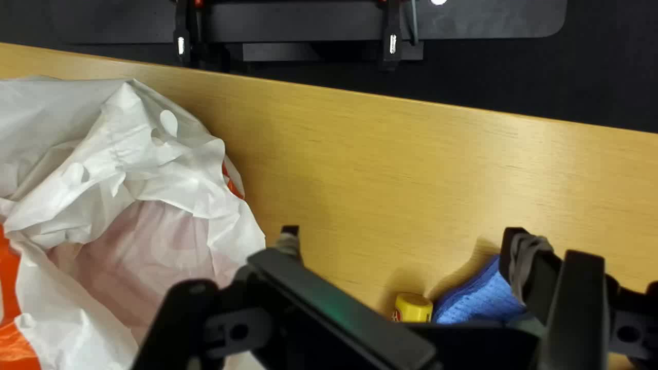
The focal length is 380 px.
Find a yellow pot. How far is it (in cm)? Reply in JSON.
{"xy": [413, 309], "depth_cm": 38.4}
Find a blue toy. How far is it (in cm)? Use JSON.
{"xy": [477, 298], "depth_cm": 38.9}
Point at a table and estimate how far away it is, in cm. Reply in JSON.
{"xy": [359, 164], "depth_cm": 39.5}
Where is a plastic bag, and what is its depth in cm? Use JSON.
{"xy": [170, 226], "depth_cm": 41.5}
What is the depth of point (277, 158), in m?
0.399
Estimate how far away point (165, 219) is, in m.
0.413
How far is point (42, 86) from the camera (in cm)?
29.9
